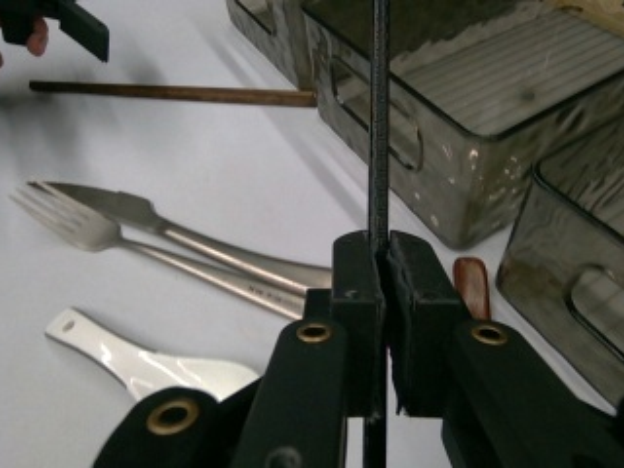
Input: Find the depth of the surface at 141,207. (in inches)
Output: Close to 10.4 in.
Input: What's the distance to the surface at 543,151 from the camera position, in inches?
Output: 7.1 in from the camera.
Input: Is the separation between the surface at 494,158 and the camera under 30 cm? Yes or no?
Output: Yes
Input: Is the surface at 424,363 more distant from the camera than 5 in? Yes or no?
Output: No
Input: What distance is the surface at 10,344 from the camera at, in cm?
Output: It's roughly 22.1 cm from the lens.
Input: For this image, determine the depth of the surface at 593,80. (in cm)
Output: Its depth is about 28.8 cm.
